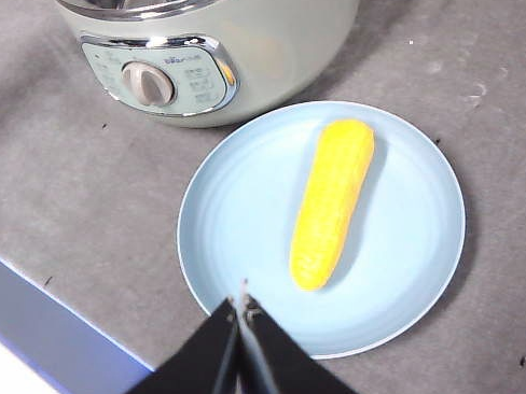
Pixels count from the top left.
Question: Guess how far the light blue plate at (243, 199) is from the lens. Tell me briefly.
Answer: Looks like 15.1 inches.

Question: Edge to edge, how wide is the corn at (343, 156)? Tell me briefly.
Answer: Just about 1.3 inches.

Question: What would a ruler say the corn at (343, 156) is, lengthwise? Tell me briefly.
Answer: Maybe 5.0 inches.

